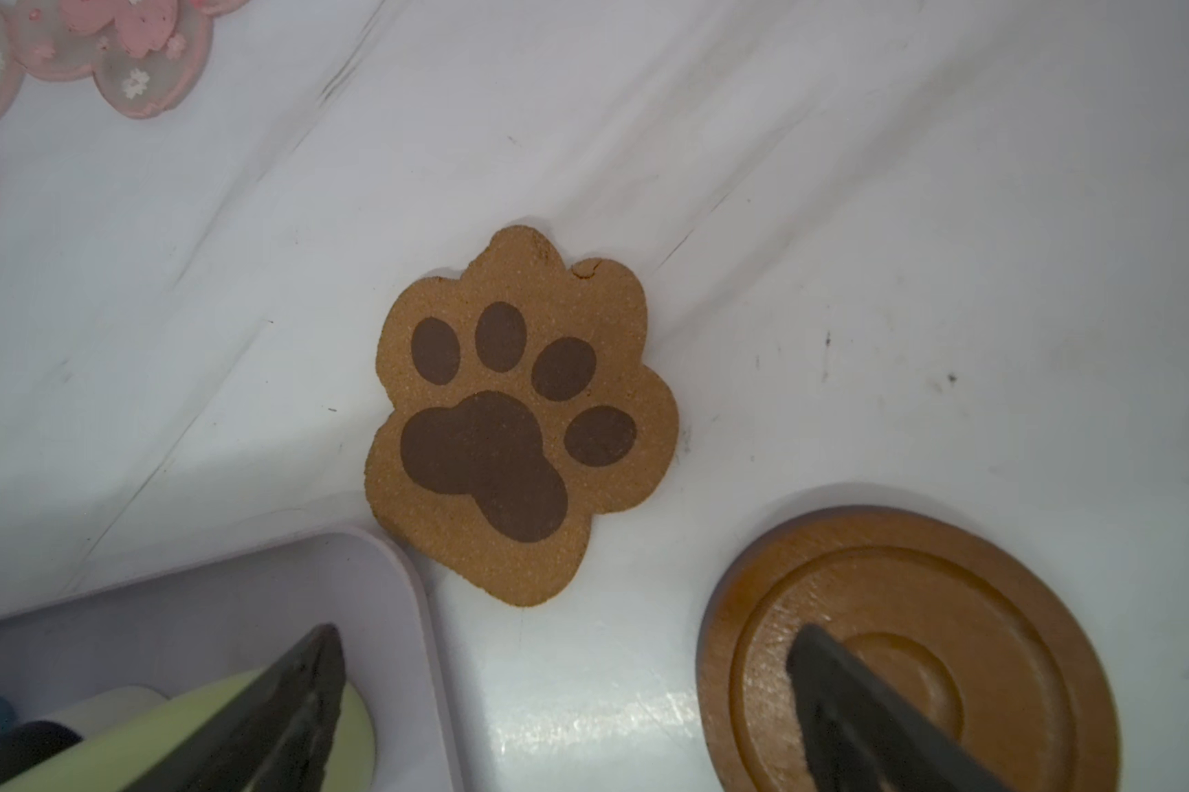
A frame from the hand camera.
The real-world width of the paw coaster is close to 4.6 inches.
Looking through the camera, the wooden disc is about 5.4 inches away.
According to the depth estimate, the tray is 6.8 inches from the camera.
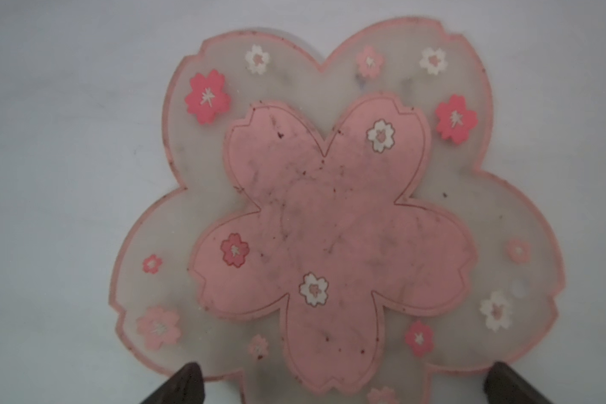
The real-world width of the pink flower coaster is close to 6.0 inches.
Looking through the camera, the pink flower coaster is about 4.1 inches away.
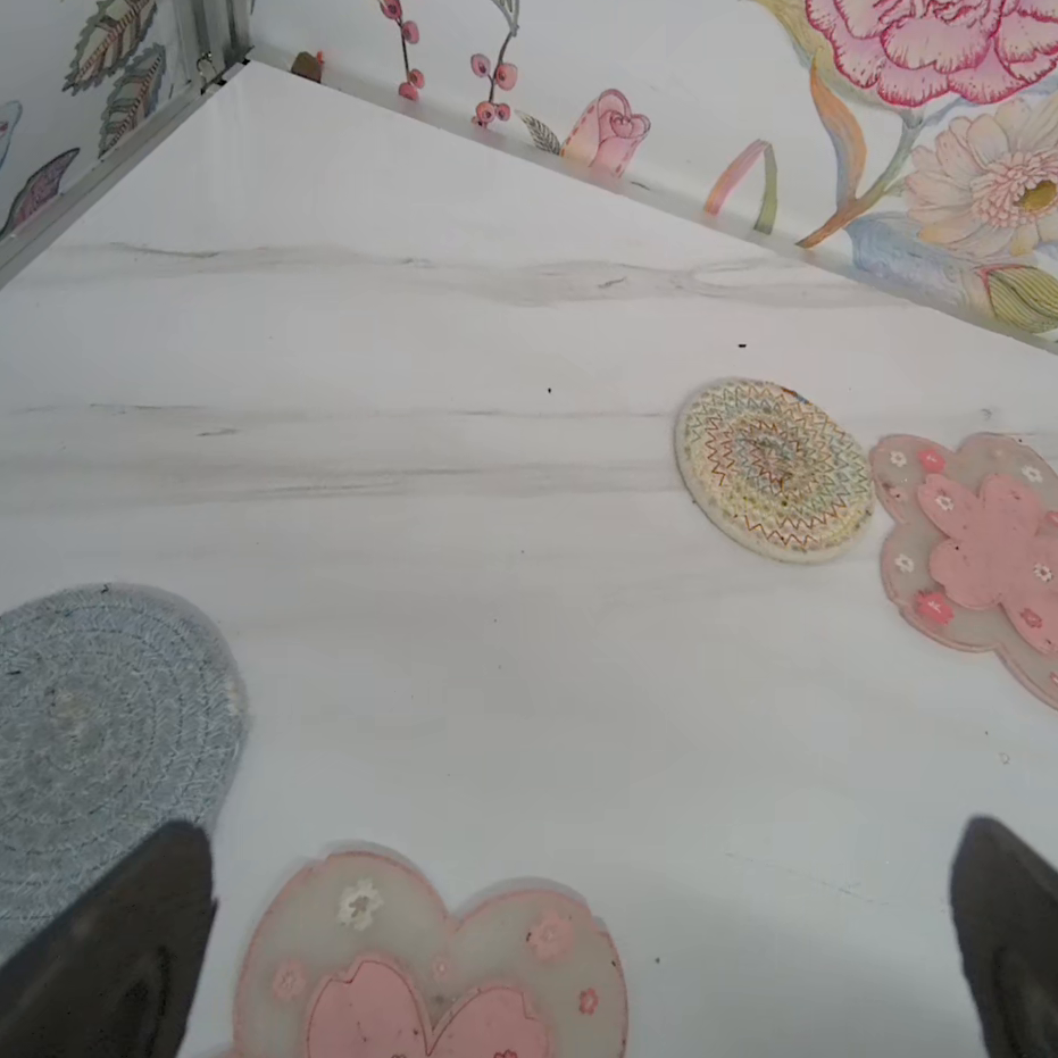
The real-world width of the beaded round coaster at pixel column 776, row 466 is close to 4.2 inches.
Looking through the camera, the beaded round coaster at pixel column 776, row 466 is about 15.4 inches away.
